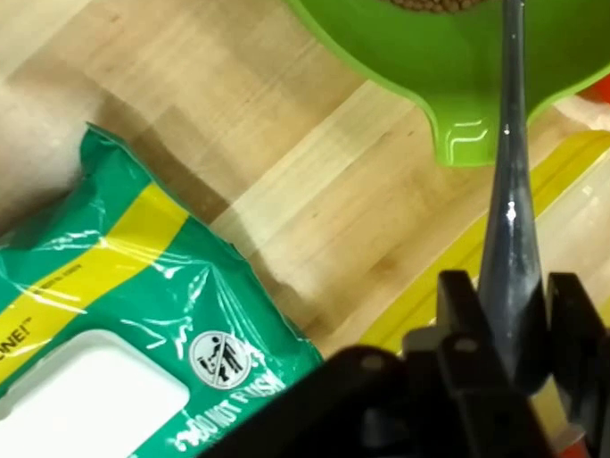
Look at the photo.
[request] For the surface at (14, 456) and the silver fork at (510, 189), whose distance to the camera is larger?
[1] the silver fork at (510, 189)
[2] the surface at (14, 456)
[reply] [2]
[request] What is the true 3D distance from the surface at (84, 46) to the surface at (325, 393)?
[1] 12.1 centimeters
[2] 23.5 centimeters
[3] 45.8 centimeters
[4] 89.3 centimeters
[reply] [2]
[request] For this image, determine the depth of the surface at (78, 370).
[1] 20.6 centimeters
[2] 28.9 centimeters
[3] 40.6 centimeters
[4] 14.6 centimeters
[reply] [2]
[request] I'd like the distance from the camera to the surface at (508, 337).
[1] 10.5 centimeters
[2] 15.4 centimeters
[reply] [2]
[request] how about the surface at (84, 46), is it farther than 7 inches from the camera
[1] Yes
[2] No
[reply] [1]
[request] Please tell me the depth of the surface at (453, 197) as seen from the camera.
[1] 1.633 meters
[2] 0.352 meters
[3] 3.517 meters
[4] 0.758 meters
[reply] [2]
